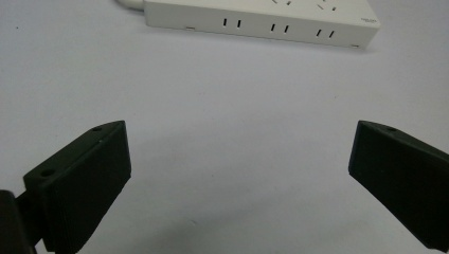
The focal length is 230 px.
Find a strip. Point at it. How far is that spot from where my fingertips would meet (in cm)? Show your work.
Where the fingertips would meet: pixel (245, 131), depth ≈ 11.2 cm
Strip: pixel (265, 20), depth ≈ 20.2 cm
Forward = object depth - fingertip depth = 20.2 - 11.2 = 9.0 cm
Right of the fingertips ≈ 2.6 cm
Down from the fingertips ≈ -9.6 cm
Total distance = sqrt(forward^2 + right^2 + down^2) = sqrt(9.0^2 + 2.6^2 + (-9.6)^2) = 13.4 cm
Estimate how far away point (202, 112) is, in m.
0.162
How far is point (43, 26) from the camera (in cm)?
18.9
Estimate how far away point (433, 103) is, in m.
0.196
